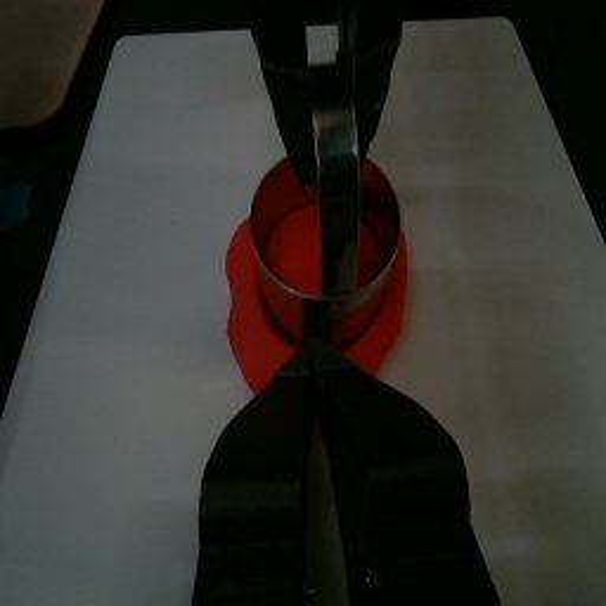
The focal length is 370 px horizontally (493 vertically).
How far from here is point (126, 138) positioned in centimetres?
21.4

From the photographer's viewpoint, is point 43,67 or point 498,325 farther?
point 43,67

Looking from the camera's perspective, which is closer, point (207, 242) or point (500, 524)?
point (500, 524)

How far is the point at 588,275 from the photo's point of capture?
168mm

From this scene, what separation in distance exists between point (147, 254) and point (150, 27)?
0.488 feet

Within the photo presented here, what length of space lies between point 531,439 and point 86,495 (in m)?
0.173

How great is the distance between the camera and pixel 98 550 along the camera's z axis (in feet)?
0.442

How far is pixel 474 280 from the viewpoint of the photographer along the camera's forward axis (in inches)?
6.65

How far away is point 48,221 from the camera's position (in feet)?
0.642

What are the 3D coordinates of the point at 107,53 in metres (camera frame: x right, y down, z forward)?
(-0.132, -0.127, 0.248)

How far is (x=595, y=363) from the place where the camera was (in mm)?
152

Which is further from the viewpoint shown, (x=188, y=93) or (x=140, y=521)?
(x=188, y=93)

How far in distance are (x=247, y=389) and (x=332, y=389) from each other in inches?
2.30

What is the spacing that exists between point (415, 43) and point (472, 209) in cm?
10.2

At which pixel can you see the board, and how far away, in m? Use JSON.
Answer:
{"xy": [143, 285], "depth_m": 0.177}

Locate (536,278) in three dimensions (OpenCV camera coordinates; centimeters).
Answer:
(10.7, -0.9, 16.8)

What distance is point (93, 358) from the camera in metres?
0.164

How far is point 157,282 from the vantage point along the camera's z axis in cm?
17.7
